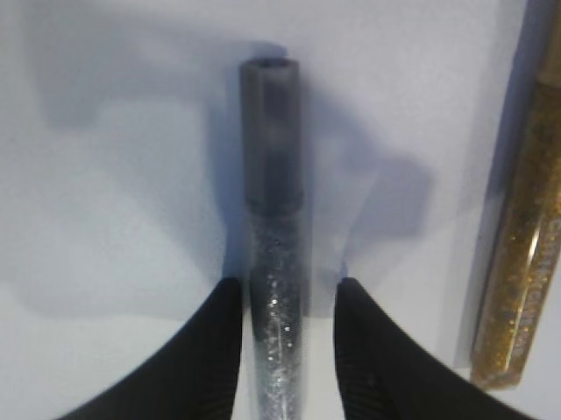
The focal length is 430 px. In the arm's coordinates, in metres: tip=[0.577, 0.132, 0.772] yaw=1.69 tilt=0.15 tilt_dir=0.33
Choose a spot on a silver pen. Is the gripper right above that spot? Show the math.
Silver pen: at (275, 262)
Where the gripper would land: (289, 309)
Error right in the picture: about -0.003 m
Error up in the picture: about 0.023 m
Picture right, in the arm's axes = (cos(yaw), sin(yaw)) = (cos(1.69), sin(1.69)) = (-0.119, 0.993)
Picture up, in the arm's axes = (-sin(yaw), cos(yaw)) = (-0.993, -0.119)
Move = error right * picture right + error up * picture up = -0.003 * (-0.119, 0.993) + 0.023 * (-0.993, -0.119) = (-0.022, -0.006) m
Target = tip + move = (0.577, 0.132) + (-0.022, -0.006) = (0.555, 0.126) m
Distance to move = sqrt((-0.022)^2 + (-0.006)^2) = 0.023 m
Lined up (within 0.02 m)? 0.023 >= 0.02, so no
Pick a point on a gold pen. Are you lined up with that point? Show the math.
Gold pen: at (525, 262)
Where the gripper would land: (289, 309)
Error right in the picture: about 0.060 m
Error up in the picture: about 0.017 m
Picture right, in the arm's axes = (cos(yaw), sin(yaw)) = (cos(1.69), sin(1.69)) = (-0.119, 0.993)
Picture up, in the arm's axes = (-sin(yaw), cos(yaw)) = (-0.993, -0.119)
Move = error right * picture right + error up * picture up = 0.060 * (-0.119, 0.993) + 0.017 * (-0.993, -0.119) = (-0.024, 0.058) m
Target = tip + move = (0.577, 0.132) + (-0.024, 0.058) = (0.553, 0.190) m
Distance to move = sqrt((-0.024)^2 + 0.058^2) = 0.063 m
Lined up (within 0.02 m)? 0.063 >= 0.02, so no
